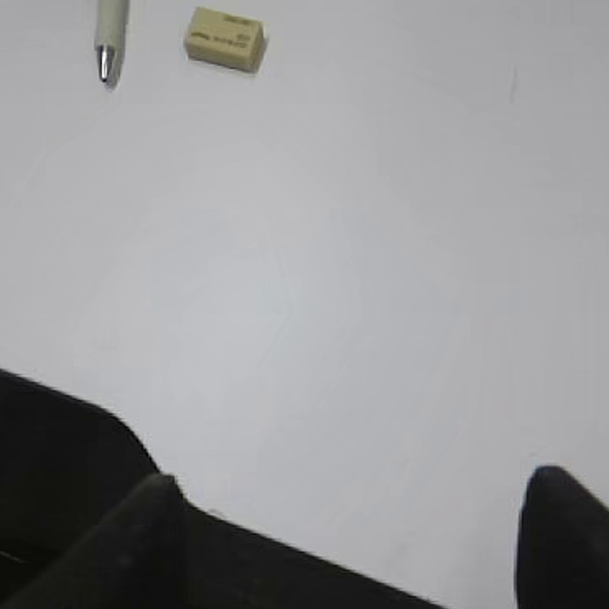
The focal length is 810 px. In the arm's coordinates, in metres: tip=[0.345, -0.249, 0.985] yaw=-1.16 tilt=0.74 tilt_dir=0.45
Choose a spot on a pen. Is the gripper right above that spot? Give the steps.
Pen: at (111, 22)
Going straight down, the gripper lands at: (369, 588)
Offset right in the image ≈ -0.116 m
Offset up in the image ≈ 0.257 m
Image right, in the arm's axes = (cos(yaw), sin(yaw)) = (cos(-1.16), sin(-1.16)) = (0.399, -0.917)
Image up, in the arm's axes = (-sin(yaw), cos(yaw)) = (0.917, 0.399)
Move = offset right * image right + offset up * image up = -0.116 * (0.399, -0.917) + 0.257 * (0.917, 0.399) = (0.189, 0.209) m
Target = tip + move = (0.345, -0.249) + (0.189, 0.209) = (0.534, -0.040) m
Distance to move = sqrt(0.189^2 + 0.209^2) = 0.282 m
Lined up (within 0.02 m)? 0.282 >= 0.02, so no
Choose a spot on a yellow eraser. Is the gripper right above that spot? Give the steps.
Yellow eraser: at (221, 38)
Going straight down, the gripper lands at: (369, 588)
Offset right in the image ≈ -0.064 m
Offset up in the image ≈ 0.245 m
Image right, in the arm's axes = (cos(yaw), sin(yaw)) = (cos(-1.16), sin(-1.16)) = (0.399, -0.917)
Image up, in the arm's axes = (-sin(yaw), cos(yaw)) = (0.917, 0.399)
Move = offset right * image right + offset up * image up = -0.064 * (0.399, -0.917) + 0.245 * (0.917, 0.399) = (0.199, 0.156) m
Target = tip + move = (0.345, -0.249) + (0.199, 0.156) = (0.544, -0.093) m
Distance to move = sqrt(0.199^2 + 0.156^2) = 0.253 m
Lined up (within 0.02 m)? 0.253 >= 0.02, so no
